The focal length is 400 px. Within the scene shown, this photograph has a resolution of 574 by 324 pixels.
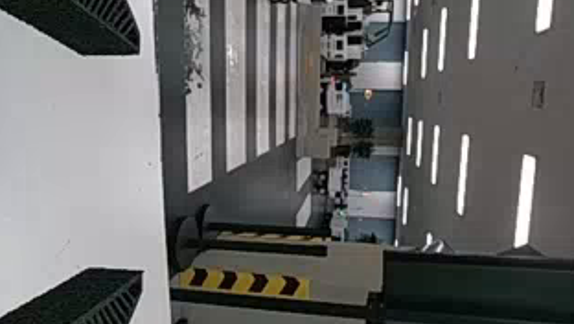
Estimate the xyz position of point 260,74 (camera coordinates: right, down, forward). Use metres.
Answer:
(-0.278, -0.909, 4.155)

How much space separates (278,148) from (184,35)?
297.1cm

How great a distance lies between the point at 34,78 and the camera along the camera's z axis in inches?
15.00

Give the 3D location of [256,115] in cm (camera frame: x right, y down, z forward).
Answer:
(-30.8, -47.6, 405.9)

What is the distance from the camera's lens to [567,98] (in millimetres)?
3158

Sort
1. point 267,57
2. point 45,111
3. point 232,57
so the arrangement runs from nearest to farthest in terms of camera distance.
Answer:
1. point 45,111
2. point 232,57
3. point 267,57

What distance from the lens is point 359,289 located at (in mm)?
2298

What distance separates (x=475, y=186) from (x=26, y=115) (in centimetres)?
588.0

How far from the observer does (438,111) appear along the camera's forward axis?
817.8 cm

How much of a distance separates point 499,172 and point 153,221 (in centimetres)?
480.4

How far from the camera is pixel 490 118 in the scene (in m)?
5.037

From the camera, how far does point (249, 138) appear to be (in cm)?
384.1

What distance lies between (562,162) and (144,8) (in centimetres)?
359.1

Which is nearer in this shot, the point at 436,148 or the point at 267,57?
the point at 267,57

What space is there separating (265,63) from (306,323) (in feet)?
9.490

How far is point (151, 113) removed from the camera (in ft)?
1.950

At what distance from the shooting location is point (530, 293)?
4.728 feet

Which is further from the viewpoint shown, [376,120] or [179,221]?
[376,120]

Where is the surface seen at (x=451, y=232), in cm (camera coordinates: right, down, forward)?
(275.6, 118.8, 666.2)

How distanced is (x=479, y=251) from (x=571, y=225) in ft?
7.428

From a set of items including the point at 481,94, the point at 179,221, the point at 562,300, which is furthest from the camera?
the point at 481,94

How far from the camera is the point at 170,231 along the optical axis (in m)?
2.301

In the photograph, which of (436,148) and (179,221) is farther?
(436,148)
